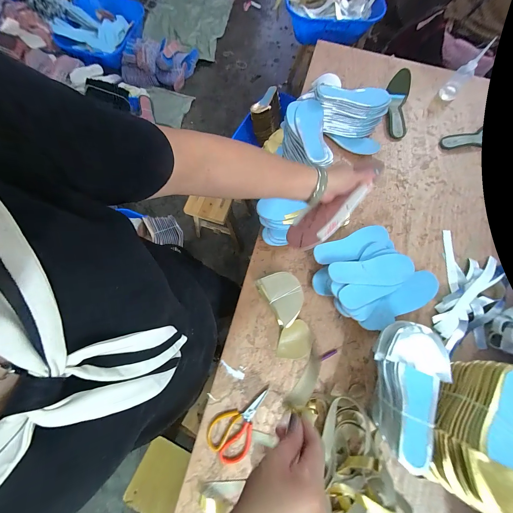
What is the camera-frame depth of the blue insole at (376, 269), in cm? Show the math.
Edges: (330, 278), (414, 265)
True size across the view ≈ 23.0 cm
Apparent size = √((414 - 330)² + (278 - 265)²) = 85 px
Focal length ≈ 230 px
Depth = focal length × true size / apparent size = 230 × 23.0 / 85 = 62.2 cm
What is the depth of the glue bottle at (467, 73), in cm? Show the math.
Edges: (496, 38), (441, 100)
True size across the view ≈ 29.4 cm
Apparent size = √((496 - 441)² + (100 - 38)²) = 83 px
Depth = focal length × true size / apparent size = 230 × 29.4 / 83 = 81.5 cm
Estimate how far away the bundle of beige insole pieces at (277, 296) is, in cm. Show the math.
Edges: (262, 277), (290, 325)
True size across the view ≈ 15.5 cm
Apparent size = √((290 - 262)² + (325 - 277)²) = 56 px
Depth = focal length × true size / apparent size = 230 × 15.5 / 56 = 63.7 cm
